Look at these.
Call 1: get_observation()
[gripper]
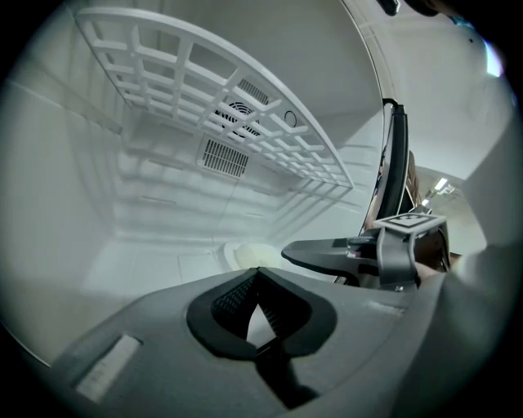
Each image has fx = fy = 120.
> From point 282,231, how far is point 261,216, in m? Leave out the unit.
0.067
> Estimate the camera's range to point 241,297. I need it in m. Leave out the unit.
0.079
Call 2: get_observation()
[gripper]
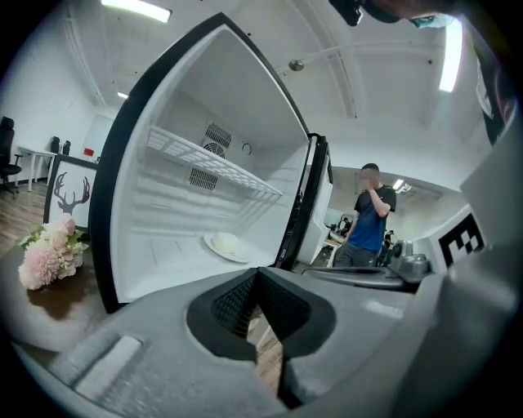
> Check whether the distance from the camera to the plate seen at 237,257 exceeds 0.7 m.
no
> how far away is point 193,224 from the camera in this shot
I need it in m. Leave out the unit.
0.354
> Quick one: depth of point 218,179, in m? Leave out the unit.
0.388
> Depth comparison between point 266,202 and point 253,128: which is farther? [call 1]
point 266,202
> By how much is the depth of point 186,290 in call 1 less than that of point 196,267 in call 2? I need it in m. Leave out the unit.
0.150
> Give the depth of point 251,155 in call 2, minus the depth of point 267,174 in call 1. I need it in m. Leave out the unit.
0.175
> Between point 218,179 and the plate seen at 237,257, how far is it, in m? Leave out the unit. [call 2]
0.250
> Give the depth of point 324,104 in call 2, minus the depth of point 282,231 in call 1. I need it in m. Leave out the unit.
1.764
